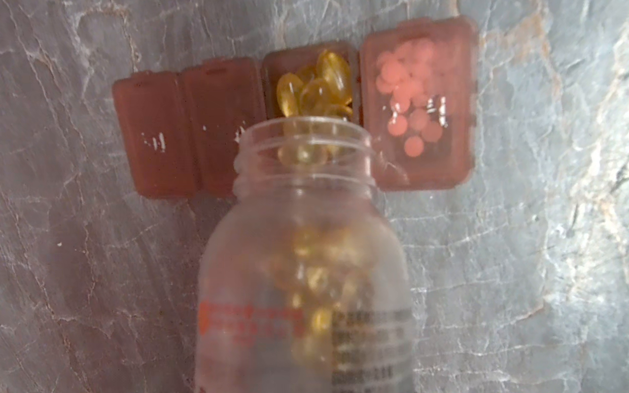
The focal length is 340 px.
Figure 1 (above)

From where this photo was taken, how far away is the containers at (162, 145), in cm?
11.8 cm

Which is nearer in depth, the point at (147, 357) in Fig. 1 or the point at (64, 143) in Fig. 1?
The point at (64, 143) in Fig. 1

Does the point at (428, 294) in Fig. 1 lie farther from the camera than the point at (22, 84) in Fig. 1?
No

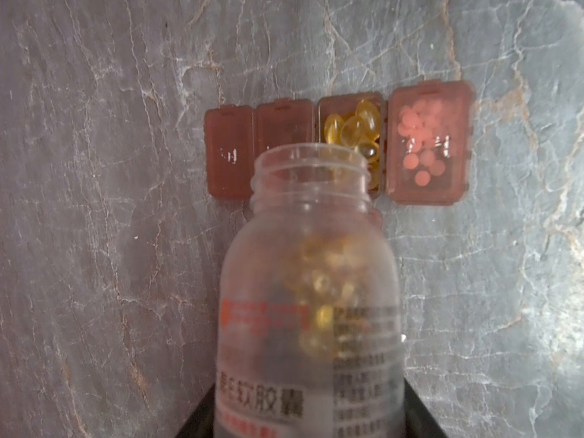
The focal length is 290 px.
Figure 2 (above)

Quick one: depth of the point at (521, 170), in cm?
11.0 cm

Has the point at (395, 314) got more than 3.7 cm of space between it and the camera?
Yes

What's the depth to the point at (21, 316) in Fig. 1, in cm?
21.1 cm

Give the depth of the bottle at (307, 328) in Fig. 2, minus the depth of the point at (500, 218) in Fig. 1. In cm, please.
-5.5 cm

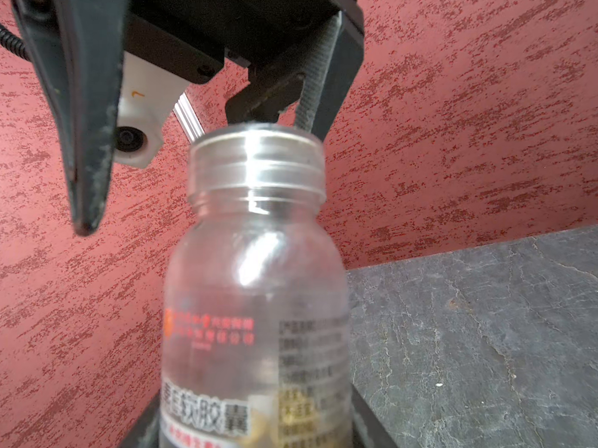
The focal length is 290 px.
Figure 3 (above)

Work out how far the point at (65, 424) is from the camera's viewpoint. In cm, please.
38.1 cm

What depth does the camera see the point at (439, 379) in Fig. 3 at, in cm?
33.8 cm

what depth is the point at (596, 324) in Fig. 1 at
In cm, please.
11.5 cm

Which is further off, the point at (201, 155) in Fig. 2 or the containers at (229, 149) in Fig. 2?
The point at (201, 155) in Fig. 2

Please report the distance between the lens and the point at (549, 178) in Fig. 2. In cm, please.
10.6 cm

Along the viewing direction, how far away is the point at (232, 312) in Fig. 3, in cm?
5.9 cm

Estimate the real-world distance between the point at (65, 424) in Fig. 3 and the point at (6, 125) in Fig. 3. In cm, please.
44.8 cm

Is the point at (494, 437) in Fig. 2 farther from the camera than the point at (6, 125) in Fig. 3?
No

